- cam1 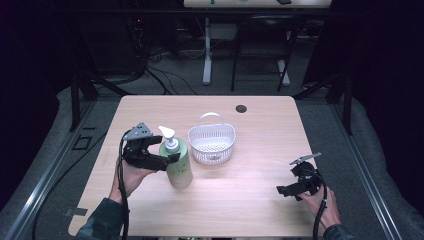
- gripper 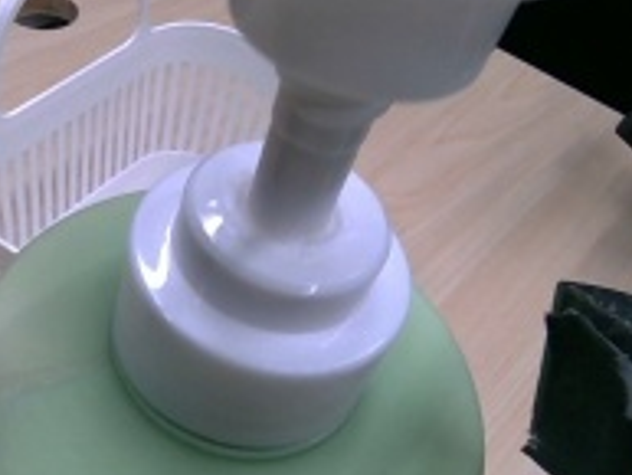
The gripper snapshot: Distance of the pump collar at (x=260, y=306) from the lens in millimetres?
Approximately 70 mm.
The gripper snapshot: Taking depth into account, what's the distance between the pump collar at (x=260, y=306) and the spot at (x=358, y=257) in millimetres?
Approximately 11 mm.
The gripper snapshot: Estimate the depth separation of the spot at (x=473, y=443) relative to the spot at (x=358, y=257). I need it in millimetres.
Approximately 26 mm.
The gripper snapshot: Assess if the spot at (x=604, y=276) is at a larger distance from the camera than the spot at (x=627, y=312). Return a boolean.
True
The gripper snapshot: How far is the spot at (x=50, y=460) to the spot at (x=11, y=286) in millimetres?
Approximately 29 mm.
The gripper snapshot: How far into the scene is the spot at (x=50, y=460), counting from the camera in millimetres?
Approximately 86 mm.
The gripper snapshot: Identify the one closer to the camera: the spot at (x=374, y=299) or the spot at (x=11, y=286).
The spot at (x=374, y=299).
